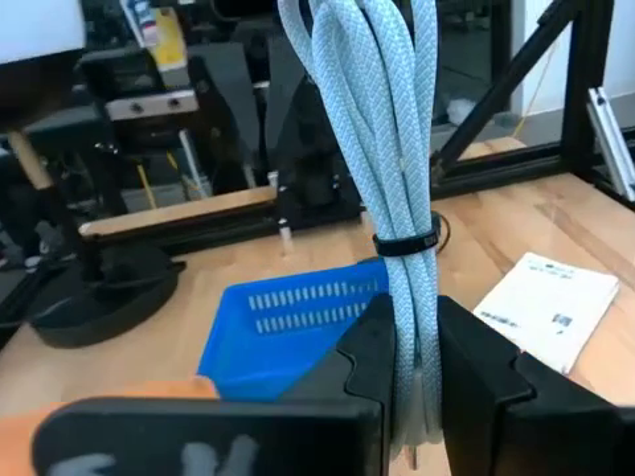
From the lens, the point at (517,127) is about 295.5 cm away.
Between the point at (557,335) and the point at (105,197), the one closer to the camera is the point at (557,335).
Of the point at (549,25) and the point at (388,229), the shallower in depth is the point at (388,229).
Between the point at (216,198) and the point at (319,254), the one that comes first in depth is the point at (319,254).
